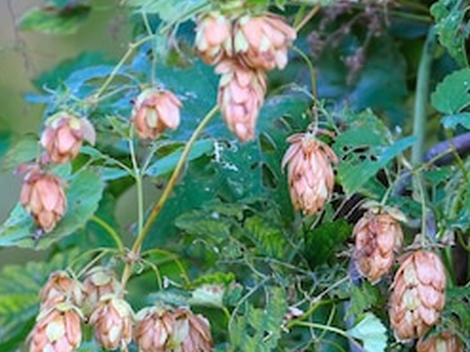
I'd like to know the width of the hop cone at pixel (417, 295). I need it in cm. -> 2.0 centimeters
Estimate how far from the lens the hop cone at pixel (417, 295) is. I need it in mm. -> 750 millimeters
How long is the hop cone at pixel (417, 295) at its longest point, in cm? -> 3.5 centimeters
